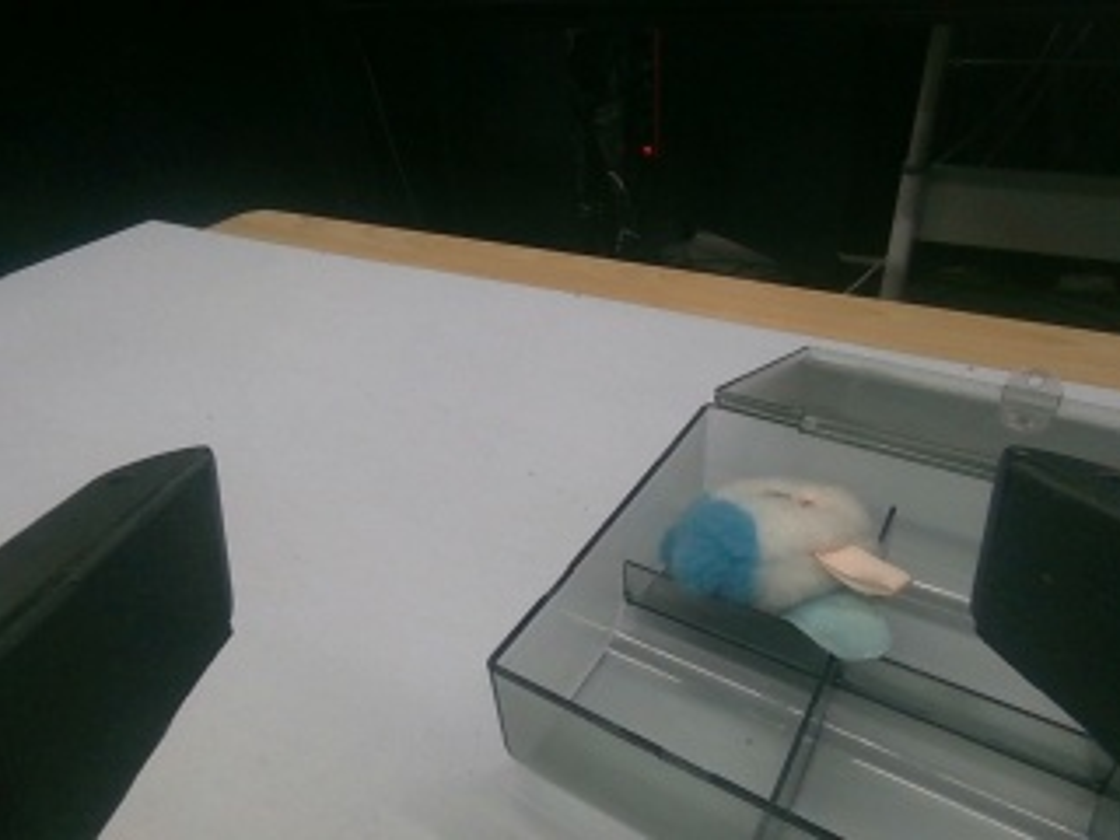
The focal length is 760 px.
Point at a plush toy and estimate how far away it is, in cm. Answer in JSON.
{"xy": [768, 544], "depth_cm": 19.1}
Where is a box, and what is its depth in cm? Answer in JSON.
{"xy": [677, 705], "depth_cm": 20.0}
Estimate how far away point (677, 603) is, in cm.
21.2
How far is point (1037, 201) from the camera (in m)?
1.387
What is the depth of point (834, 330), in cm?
39.7
